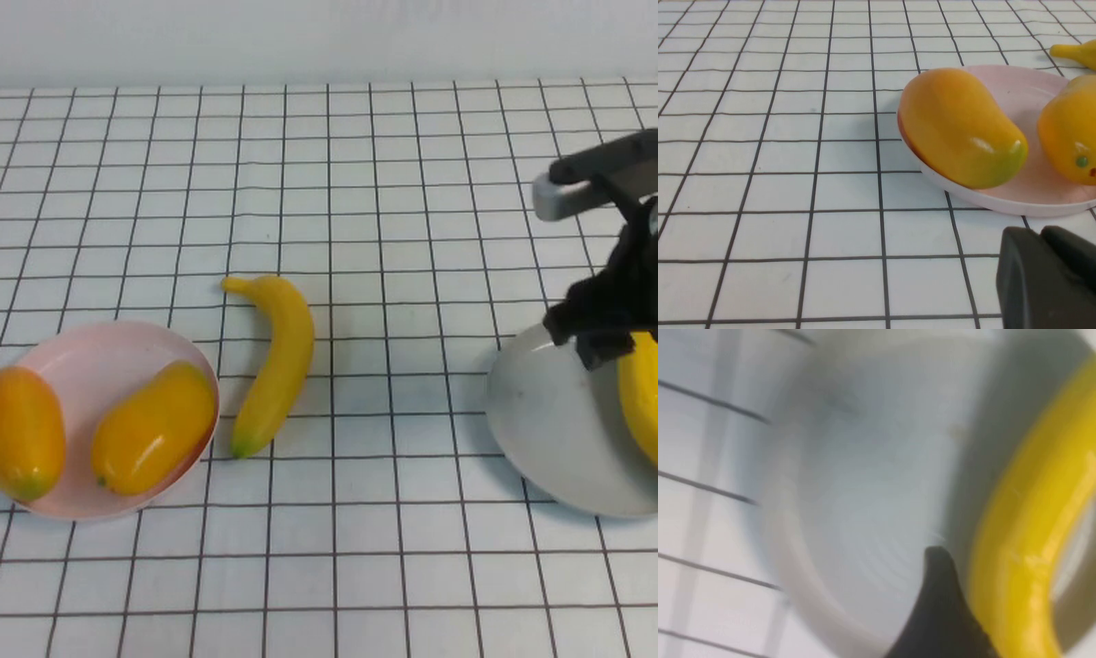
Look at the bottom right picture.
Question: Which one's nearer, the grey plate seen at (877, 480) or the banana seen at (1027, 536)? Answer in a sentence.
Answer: The grey plate seen at (877, 480) and the banana seen at (1027, 536) differ in depth, and the closer of them is the banana.

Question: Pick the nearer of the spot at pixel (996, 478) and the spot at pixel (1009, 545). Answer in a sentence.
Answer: For the spot at pixel (996, 478) versus the spot at pixel (1009, 545), closer to the camera is the spot at pixel (1009, 545).

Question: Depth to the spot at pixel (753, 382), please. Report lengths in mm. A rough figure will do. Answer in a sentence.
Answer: From where the picture was taken, the spot at pixel (753, 382) is about 194 millimetres away.

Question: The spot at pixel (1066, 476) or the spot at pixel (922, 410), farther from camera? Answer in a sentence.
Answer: Between the spot at pixel (1066, 476) and the spot at pixel (922, 410), the greater distance from the camera belongs to the spot at pixel (922, 410).

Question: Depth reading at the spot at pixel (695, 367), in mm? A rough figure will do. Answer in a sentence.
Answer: Seen from the camera, the spot at pixel (695, 367) lies at a depth of 191 millimetres.

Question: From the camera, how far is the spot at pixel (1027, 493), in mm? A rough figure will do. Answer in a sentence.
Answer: Relative to the camera, the spot at pixel (1027, 493) sits at a depth of 181 millimetres.

